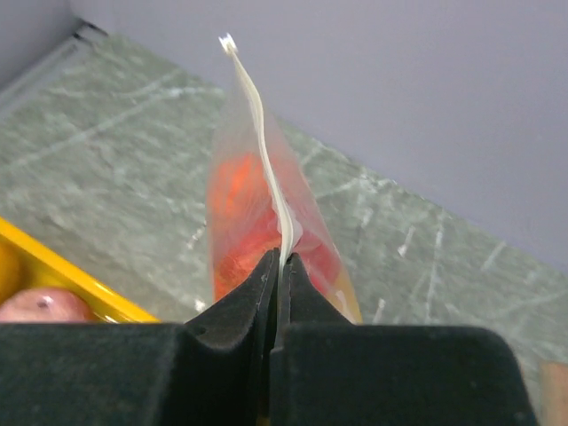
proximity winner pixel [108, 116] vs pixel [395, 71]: Pixel [395, 71].
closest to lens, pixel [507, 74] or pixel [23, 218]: Pixel [507, 74].
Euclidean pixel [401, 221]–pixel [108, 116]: 39.9 cm.
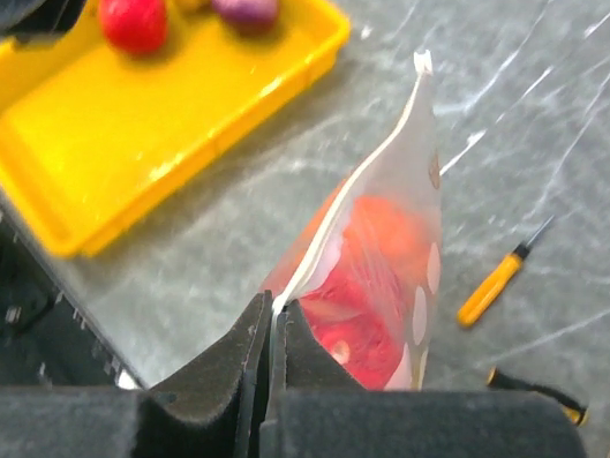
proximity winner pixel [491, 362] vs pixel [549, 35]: Pixel [491, 362].
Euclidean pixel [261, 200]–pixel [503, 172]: 25.3 cm.
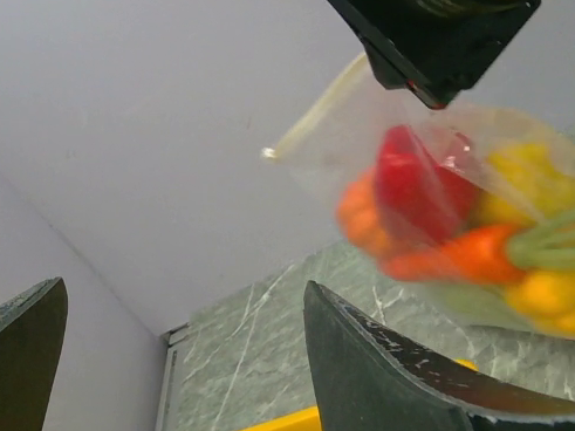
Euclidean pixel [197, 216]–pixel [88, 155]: 16.7 cm.
